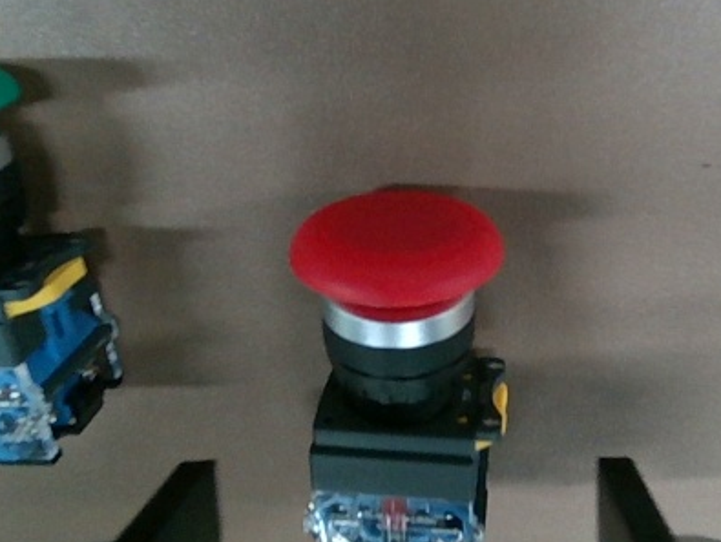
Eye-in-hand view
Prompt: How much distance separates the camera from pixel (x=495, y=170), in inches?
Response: Pixel (x=495, y=170) sits about 5.5 inches away.

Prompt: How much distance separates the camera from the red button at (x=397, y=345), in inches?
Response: The red button at (x=397, y=345) sits about 5.1 inches away.

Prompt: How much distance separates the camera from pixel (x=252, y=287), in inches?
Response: Pixel (x=252, y=287) sits about 6.5 inches away.

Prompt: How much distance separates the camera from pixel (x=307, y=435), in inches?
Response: Pixel (x=307, y=435) sits about 7.1 inches away.

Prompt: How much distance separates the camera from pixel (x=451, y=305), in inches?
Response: Pixel (x=451, y=305) sits about 5.1 inches away.

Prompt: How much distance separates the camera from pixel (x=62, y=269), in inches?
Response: Pixel (x=62, y=269) sits about 6.1 inches away.

